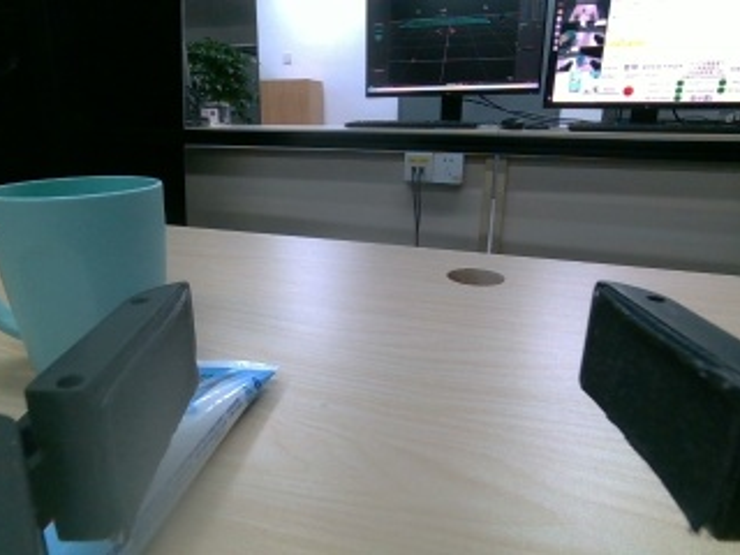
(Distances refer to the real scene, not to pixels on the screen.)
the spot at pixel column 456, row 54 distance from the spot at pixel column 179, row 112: 92.7 cm
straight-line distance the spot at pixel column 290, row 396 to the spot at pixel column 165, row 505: 9.6 cm
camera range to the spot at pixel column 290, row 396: 25.3 cm
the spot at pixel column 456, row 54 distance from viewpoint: 167.9 cm
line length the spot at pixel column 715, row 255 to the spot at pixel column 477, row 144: 75.4 cm
